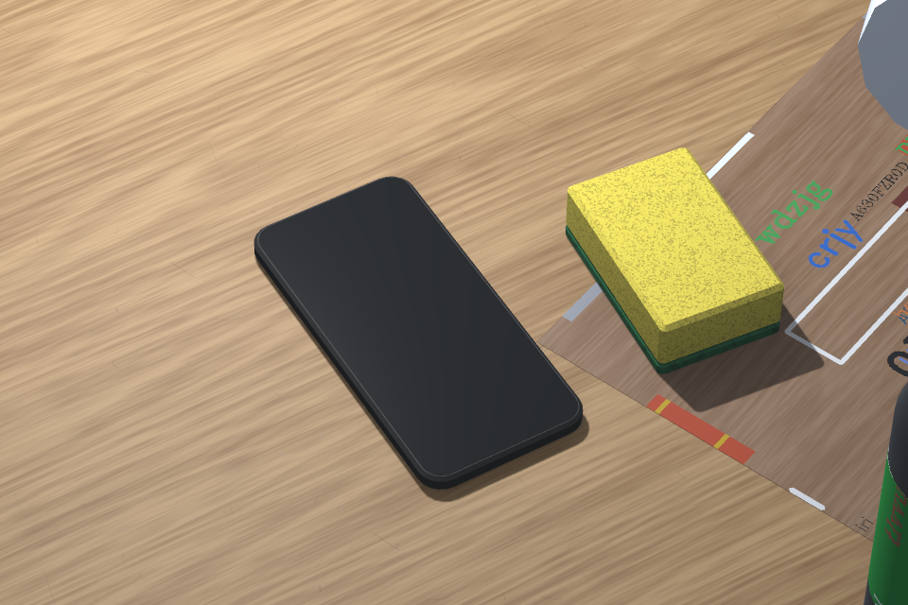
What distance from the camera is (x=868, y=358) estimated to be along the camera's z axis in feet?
5.019

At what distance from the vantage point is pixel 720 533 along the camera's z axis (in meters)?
1.470

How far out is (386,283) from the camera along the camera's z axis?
1544mm

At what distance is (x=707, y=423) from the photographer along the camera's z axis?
1.507 metres

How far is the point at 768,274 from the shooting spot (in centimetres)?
152.0

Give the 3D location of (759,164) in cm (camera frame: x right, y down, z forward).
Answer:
(13.2, -5.9, 160.0)

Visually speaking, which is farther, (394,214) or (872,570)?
(394,214)

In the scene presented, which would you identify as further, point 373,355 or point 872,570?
point 373,355

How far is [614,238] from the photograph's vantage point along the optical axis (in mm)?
1532

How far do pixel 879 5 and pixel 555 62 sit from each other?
0.665 ft

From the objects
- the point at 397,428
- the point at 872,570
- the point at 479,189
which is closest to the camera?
the point at 872,570

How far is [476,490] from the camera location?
4.867 ft

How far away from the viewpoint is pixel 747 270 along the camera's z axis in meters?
1.521

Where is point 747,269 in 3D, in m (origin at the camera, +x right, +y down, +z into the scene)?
(0.120, -0.013, 1.521)

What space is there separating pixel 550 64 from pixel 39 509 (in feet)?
1.064

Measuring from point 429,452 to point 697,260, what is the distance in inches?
5.50

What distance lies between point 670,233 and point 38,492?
28.1cm

